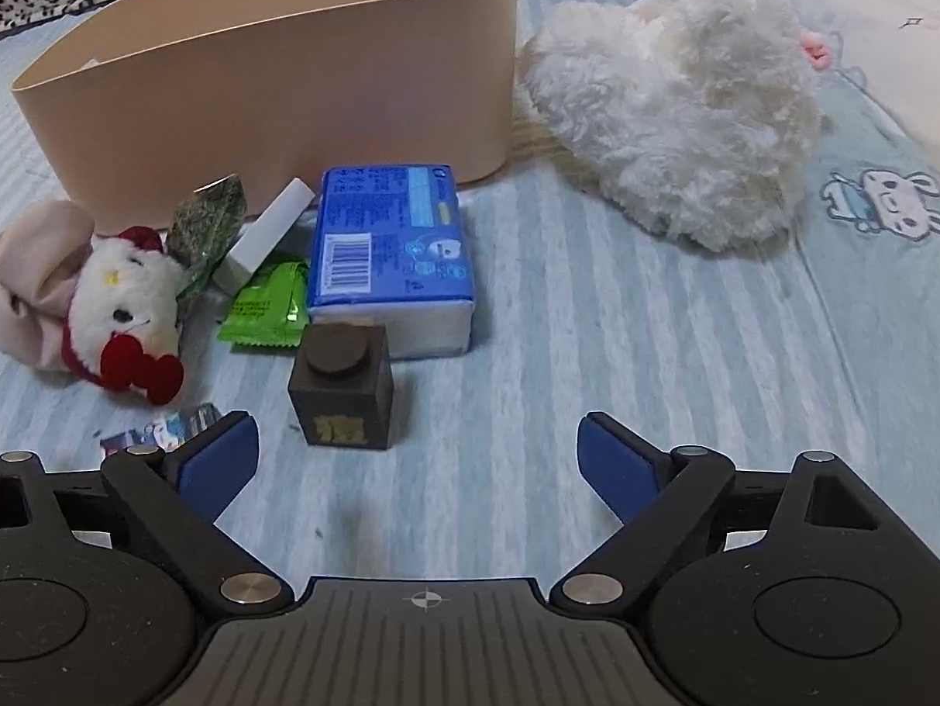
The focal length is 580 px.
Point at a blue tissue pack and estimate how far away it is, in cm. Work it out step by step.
Location: (391, 264)
Edge pixels: (311, 262), (470, 262)
Size in pixels = 470 - 311 = 159 px
Physical size ≈ 6.7 cm
Depth = focal length * physical size / size in pixels = 580 * 6.7 / 159 = 24.4 cm
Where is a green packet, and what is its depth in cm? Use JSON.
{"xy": [266, 314], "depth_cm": 25.5}
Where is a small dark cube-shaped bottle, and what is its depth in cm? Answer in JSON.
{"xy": [340, 387], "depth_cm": 20.0}
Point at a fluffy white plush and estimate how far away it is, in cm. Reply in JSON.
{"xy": [684, 93], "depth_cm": 24.5}
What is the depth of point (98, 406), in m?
0.239
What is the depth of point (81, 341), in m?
0.208
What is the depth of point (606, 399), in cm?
22.7
